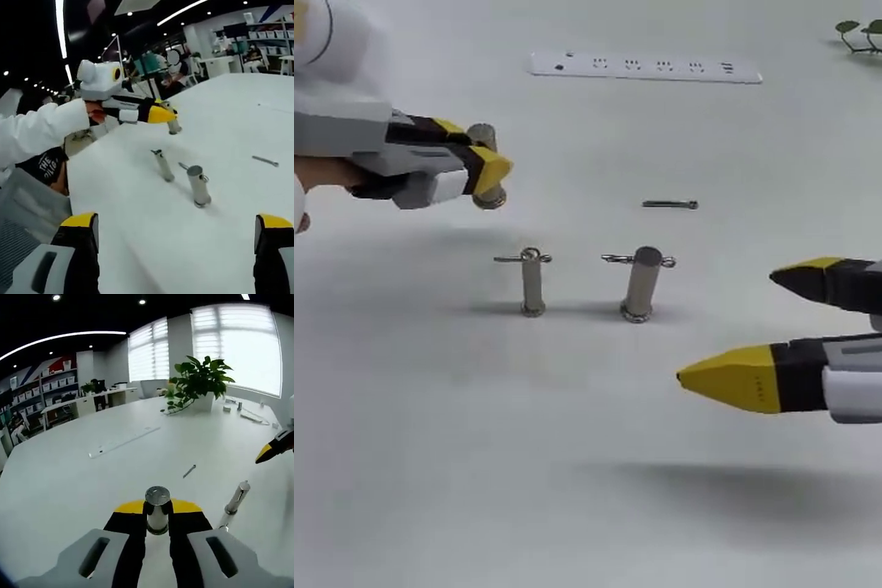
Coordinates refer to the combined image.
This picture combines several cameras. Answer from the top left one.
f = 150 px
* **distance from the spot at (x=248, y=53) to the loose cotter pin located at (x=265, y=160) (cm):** 463
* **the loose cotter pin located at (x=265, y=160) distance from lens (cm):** 20
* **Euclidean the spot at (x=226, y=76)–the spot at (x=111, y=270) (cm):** 110
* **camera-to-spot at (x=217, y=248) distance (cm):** 13
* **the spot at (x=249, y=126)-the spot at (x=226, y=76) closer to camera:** spot at (x=249, y=126)
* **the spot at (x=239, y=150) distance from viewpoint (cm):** 25
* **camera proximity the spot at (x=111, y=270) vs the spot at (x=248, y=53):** spot at (x=111, y=270)
